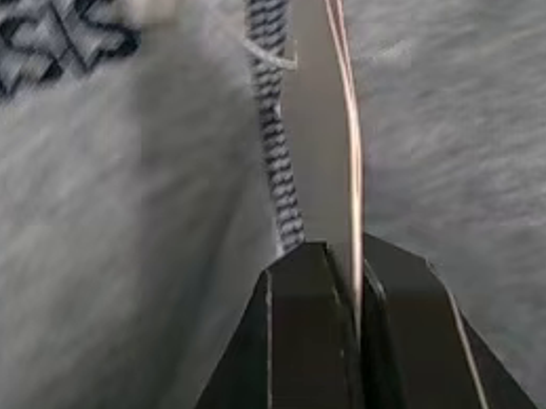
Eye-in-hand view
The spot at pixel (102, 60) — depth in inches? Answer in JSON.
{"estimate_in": 4.5}
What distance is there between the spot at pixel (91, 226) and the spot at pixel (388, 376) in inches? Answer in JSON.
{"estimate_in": 2.1}
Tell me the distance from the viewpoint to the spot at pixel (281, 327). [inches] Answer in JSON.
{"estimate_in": 2.8}
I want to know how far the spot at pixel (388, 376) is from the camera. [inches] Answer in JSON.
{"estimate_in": 2.7}
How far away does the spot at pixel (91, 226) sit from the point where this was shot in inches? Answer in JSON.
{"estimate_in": 4.2}
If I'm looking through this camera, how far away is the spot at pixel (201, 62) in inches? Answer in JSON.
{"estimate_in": 4.6}
